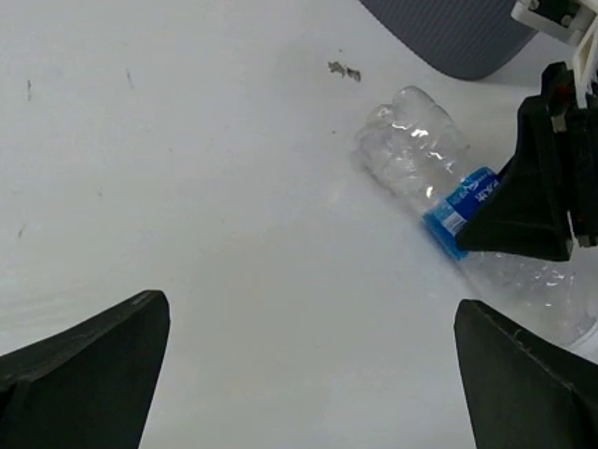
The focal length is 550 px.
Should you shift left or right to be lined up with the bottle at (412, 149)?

right

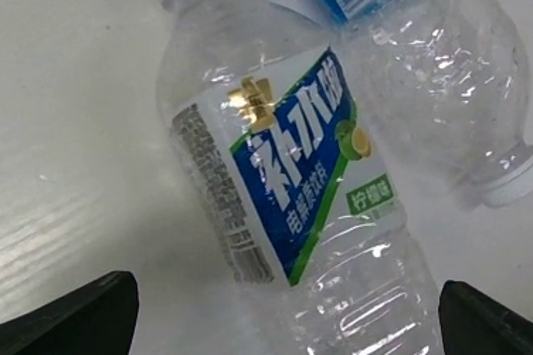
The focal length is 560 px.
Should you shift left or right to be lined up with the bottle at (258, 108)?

left

